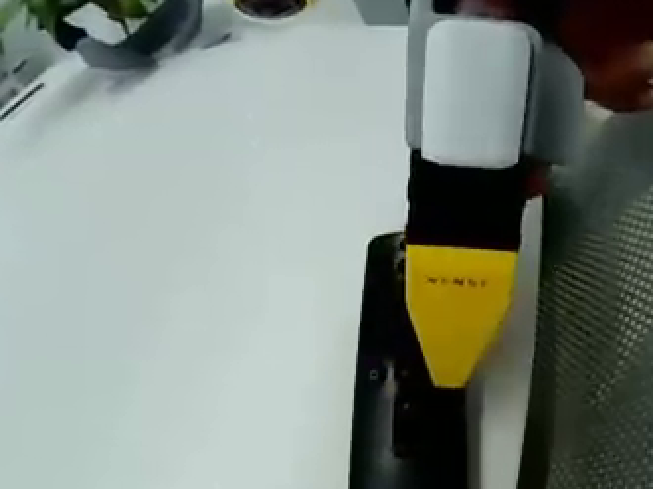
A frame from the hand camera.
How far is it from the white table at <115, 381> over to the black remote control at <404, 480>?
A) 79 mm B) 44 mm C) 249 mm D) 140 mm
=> D
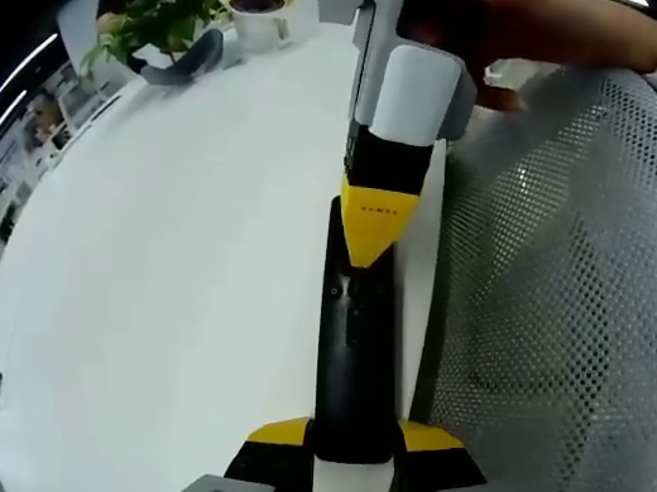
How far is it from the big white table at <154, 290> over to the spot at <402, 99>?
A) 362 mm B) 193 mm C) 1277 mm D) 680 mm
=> B
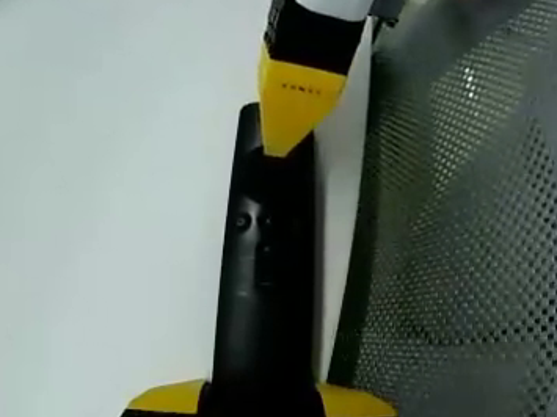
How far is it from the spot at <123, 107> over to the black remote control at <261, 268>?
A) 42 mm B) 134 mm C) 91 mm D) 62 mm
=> B
